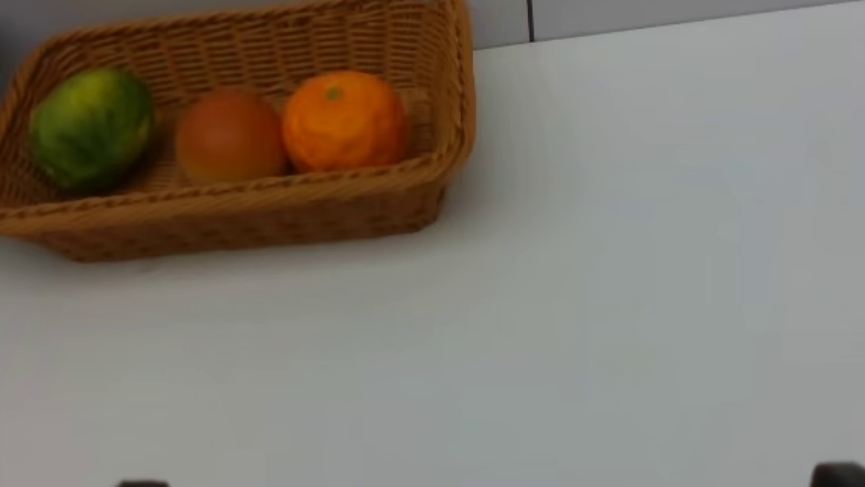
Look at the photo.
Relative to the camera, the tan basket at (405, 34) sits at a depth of 25.5 in.
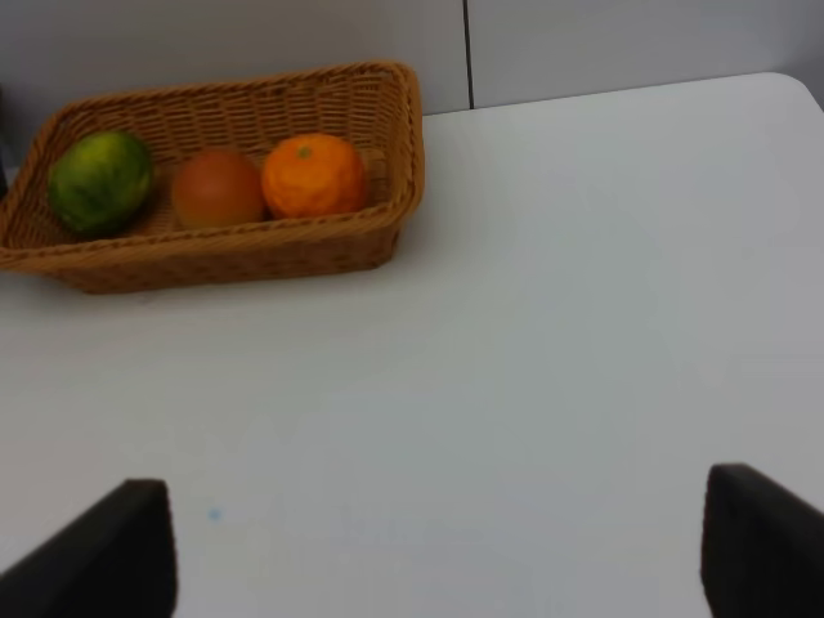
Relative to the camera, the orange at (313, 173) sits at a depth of 21.7 in.
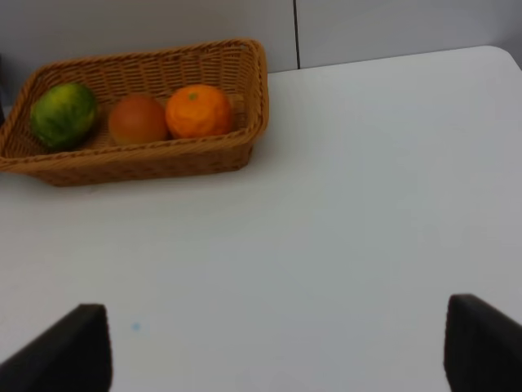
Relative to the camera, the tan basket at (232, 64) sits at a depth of 25.5 in.
